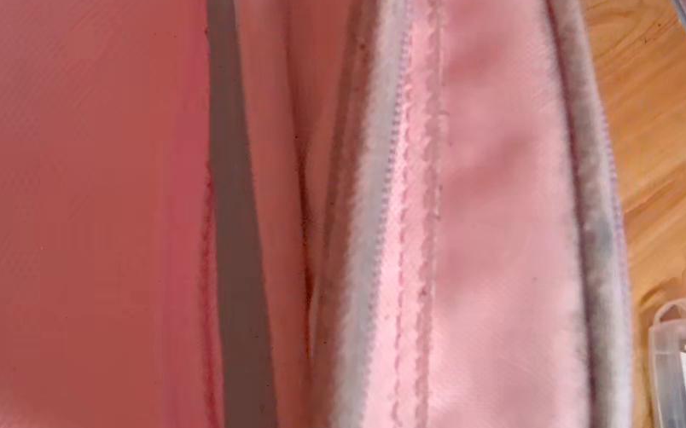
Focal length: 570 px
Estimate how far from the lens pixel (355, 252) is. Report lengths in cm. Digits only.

8.3

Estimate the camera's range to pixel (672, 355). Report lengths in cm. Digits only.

38.0

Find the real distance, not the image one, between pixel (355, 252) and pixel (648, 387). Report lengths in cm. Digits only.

37.6

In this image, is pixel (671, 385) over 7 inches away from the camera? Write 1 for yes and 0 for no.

1

